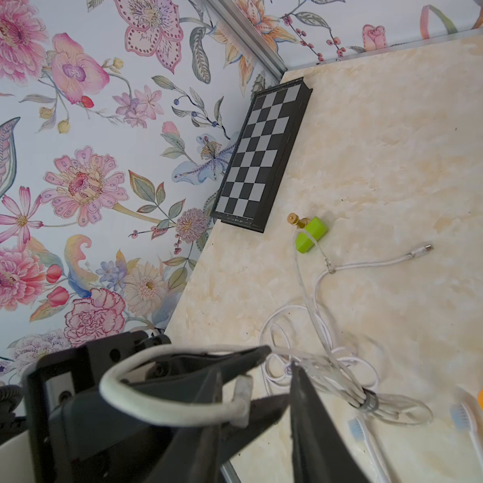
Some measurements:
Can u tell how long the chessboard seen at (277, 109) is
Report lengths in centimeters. Roughly 31.6 centimeters.
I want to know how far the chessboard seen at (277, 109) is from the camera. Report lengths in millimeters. The camera is 595 millimeters from the chessboard seen at (277, 109).
